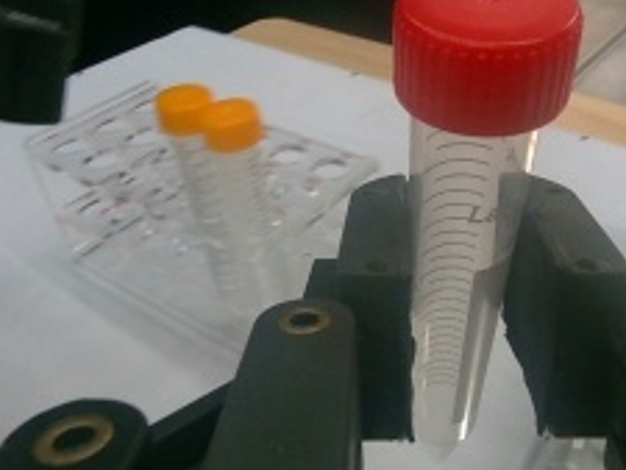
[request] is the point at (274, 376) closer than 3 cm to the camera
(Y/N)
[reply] N
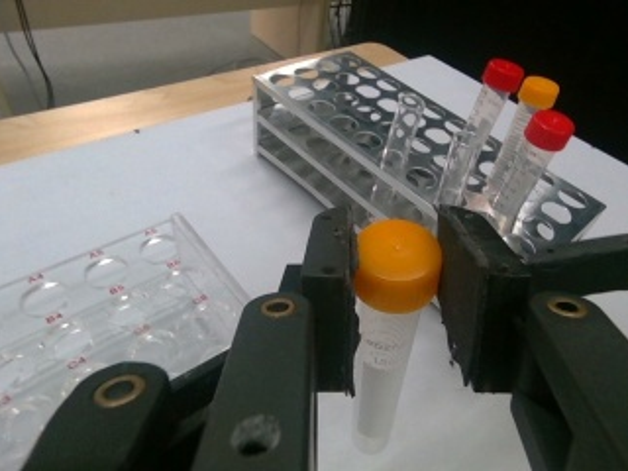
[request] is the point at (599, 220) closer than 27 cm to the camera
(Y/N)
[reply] N
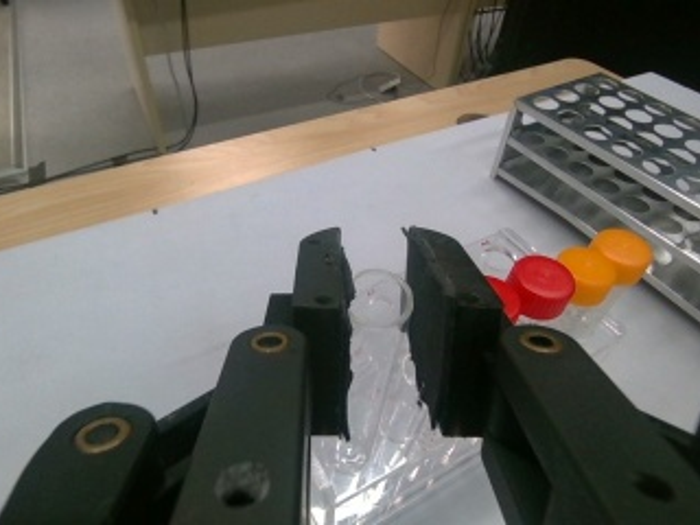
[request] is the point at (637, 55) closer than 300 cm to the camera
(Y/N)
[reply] Y
